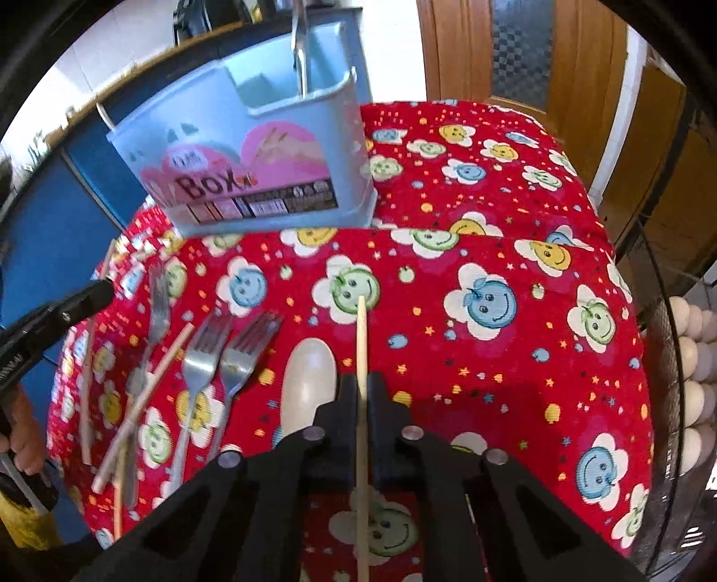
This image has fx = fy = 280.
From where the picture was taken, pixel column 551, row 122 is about 29.7 inches away.
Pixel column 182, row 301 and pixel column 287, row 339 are 3.9 inches apart.
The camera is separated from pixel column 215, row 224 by 7.5 inches.
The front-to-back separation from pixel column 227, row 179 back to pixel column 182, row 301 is 1.2 inches.
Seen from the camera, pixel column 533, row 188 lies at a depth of 7.1 inches.
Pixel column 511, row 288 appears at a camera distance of 5.2 inches.
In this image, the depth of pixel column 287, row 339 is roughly 6.0 inches.
